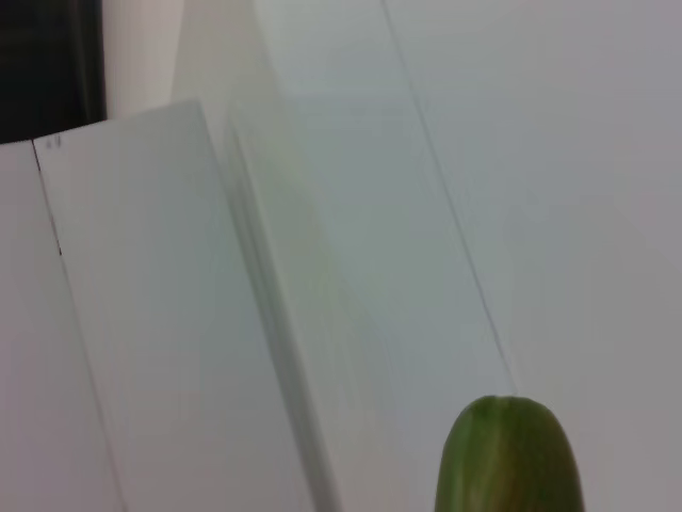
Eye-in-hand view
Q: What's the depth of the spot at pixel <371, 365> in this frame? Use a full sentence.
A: The range from the camera to the spot at pixel <371, 365> is 83.3 cm.
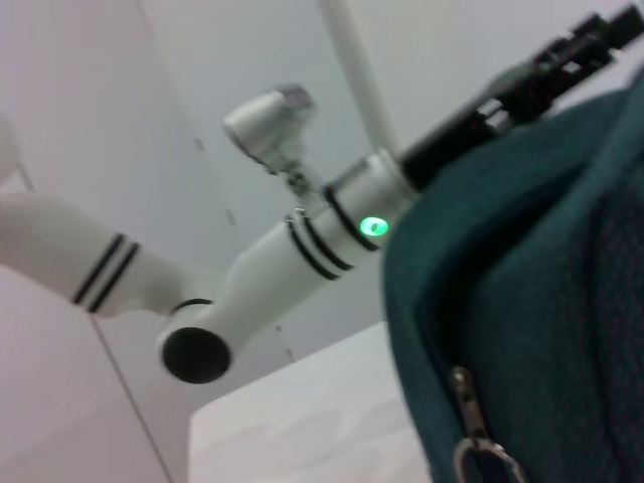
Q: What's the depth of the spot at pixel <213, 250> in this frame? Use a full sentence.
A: The range from the camera to the spot at pixel <213, 250> is 121.3 cm.
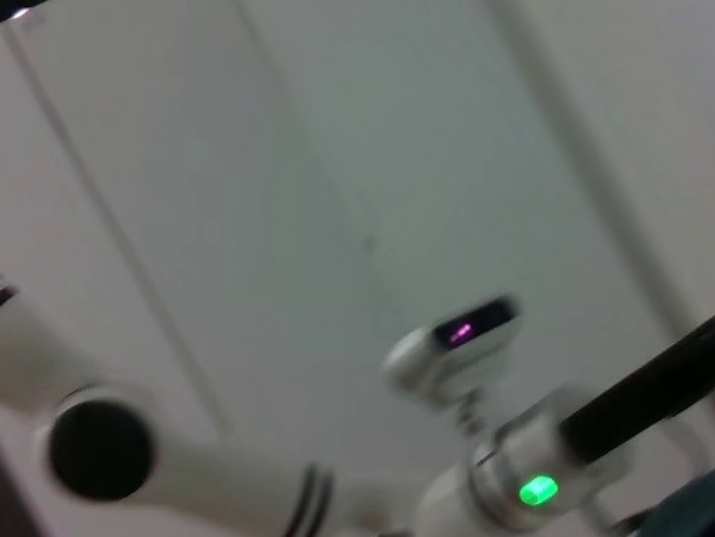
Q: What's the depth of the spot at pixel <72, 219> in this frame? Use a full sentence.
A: The range from the camera to the spot at pixel <72, 219> is 145.7 cm.
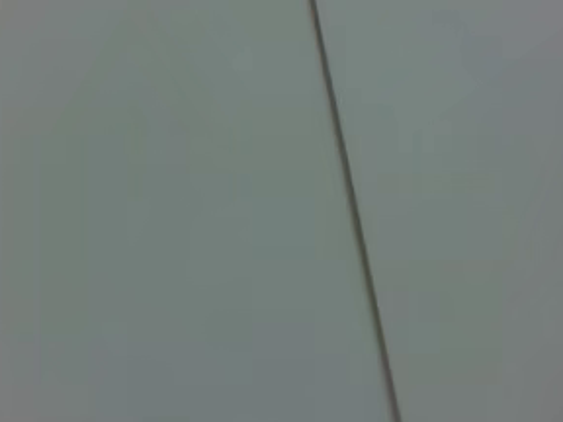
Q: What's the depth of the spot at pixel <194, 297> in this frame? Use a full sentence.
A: The range from the camera to the spot at pixel <194, 297> is 64.9 cm.
